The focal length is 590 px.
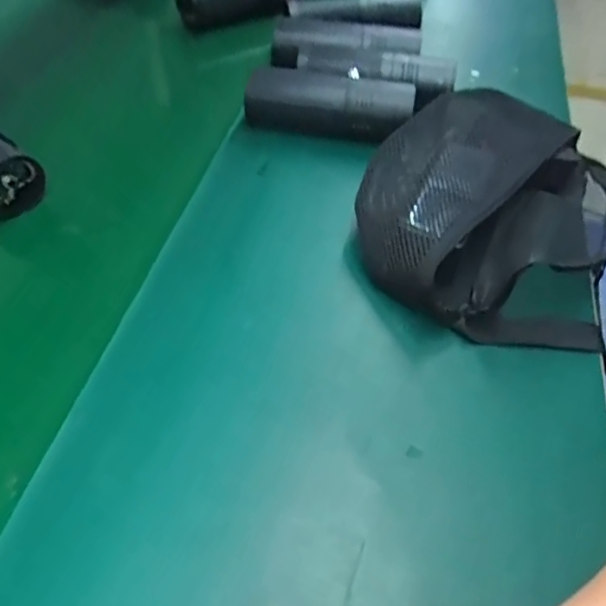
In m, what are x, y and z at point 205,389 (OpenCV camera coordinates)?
(-0.066, 0.059, 0.402)

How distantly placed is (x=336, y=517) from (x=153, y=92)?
0.604 meters

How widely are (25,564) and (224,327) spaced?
202 millimetres

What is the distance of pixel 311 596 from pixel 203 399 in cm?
14.2

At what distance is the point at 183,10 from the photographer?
2.465 ft

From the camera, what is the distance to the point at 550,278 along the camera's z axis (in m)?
0.415

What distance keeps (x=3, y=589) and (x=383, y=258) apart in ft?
1.049

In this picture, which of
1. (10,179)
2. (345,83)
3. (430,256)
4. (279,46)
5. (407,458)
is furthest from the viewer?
(279,46)

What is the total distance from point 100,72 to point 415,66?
431 mm

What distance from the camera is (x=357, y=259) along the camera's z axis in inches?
18.61

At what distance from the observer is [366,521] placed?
1.135ft

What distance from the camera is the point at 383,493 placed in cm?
36.0

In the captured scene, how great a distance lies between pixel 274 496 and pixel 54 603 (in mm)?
128

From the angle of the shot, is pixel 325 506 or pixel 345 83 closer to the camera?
pixel 325 506

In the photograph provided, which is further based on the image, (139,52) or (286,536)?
(139,52)

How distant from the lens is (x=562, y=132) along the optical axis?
550 mm

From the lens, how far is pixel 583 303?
0.439 m

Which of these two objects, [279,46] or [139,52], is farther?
[139,52]

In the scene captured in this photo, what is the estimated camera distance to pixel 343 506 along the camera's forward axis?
0.353 meters

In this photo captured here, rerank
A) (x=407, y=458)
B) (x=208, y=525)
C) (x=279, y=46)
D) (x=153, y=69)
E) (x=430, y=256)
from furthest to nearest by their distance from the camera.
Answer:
1. (x=153, y=69)
2. (x=279, y=46)
3. (x=430, y=256)
4. (x=407, y=458)
5. (x=208, y=525)

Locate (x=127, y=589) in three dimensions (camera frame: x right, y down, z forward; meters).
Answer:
(-0.092, 0.151, 0.310)

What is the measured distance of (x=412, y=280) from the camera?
1.454ft

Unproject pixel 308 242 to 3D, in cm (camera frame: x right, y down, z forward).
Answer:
(0.5, -5.3, 51.7)
